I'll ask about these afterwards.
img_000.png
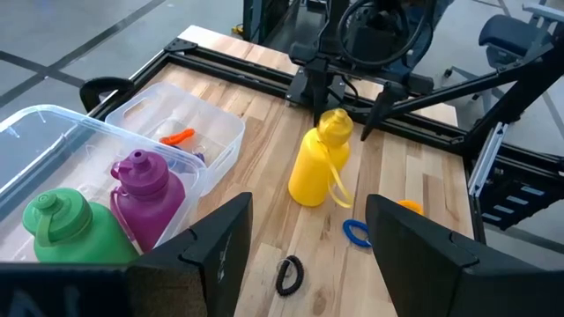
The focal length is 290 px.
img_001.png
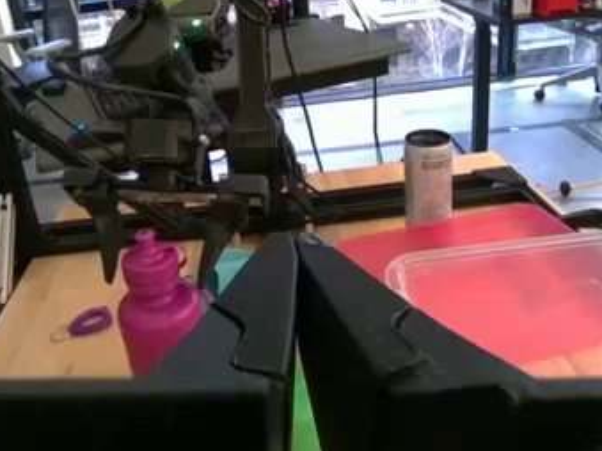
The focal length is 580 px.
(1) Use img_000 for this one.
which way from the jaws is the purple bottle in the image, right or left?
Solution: left
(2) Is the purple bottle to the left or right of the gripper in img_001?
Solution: left
